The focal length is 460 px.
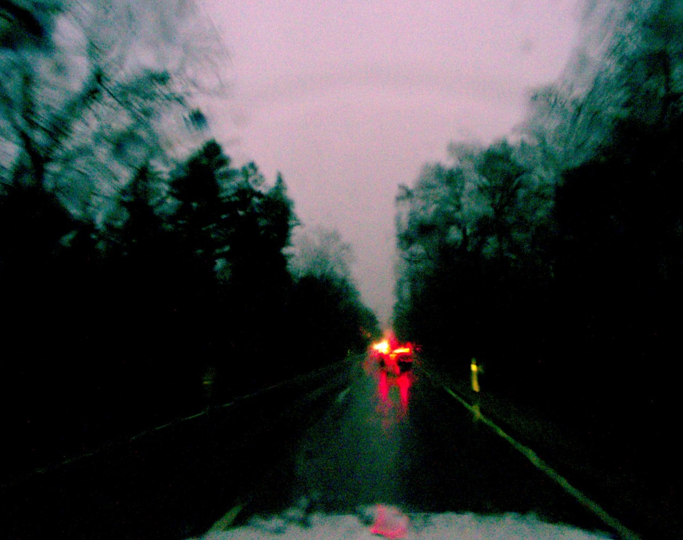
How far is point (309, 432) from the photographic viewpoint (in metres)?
7.62

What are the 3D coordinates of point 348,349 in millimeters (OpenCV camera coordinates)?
(1210, 10906, 62964)

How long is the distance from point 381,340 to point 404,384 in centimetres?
298

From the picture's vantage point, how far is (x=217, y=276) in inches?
1405

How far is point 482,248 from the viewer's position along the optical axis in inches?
1499

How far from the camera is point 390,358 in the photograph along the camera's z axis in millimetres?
27092

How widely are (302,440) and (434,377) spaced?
13764 millimetres

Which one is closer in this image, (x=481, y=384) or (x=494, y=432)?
(x=494, y=432)

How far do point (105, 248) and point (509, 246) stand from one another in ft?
84.9

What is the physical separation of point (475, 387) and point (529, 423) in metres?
5.41

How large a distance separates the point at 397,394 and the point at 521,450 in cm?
2111

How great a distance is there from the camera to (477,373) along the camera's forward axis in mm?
13756

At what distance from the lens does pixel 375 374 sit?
26966 mm

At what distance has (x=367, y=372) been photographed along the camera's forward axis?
27.1 m

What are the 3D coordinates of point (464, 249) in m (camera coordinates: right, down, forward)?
(10.71, -1.70, 39.03)

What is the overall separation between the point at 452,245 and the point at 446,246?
0.56m

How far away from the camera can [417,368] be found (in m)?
27.0

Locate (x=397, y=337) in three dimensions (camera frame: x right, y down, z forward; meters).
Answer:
(3.51, 4.02, 27.34)

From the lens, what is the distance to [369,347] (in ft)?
89.1
